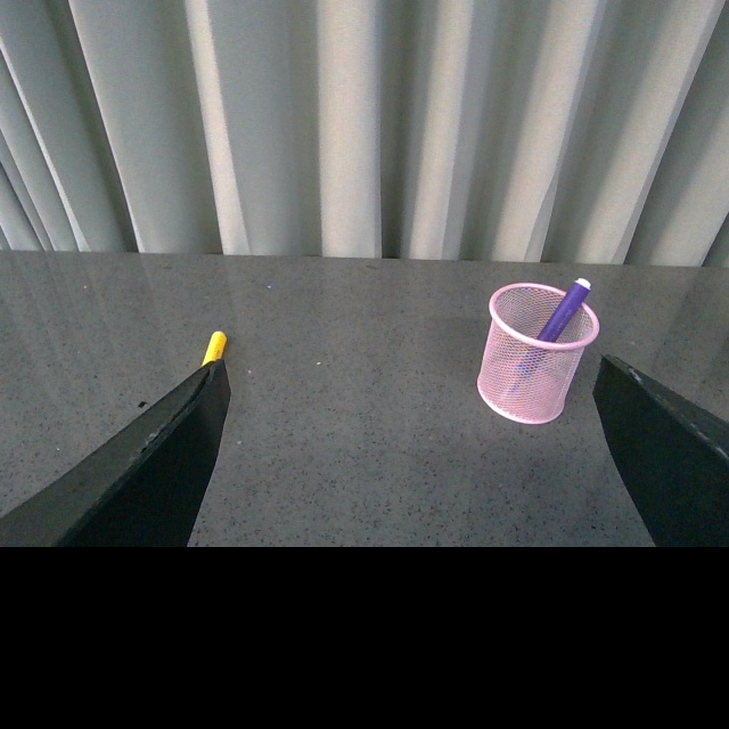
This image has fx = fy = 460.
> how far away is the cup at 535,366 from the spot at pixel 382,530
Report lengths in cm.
17.3 centimetres
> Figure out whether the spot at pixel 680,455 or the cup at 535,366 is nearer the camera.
The spot at pixel 680,455 sits closer.
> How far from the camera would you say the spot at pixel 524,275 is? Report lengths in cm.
64.3 centimetres, roughly.
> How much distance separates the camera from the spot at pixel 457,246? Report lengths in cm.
I'd say 67.7 centimetres.
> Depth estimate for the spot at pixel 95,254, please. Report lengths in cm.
Looks like 66.3 centimetres.
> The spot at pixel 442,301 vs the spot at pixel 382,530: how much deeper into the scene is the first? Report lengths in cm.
My estimate is 25.6 centimetres.
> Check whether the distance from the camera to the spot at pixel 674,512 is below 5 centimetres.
No
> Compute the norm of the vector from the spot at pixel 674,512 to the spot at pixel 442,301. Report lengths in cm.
I get 50.1 centimetres.
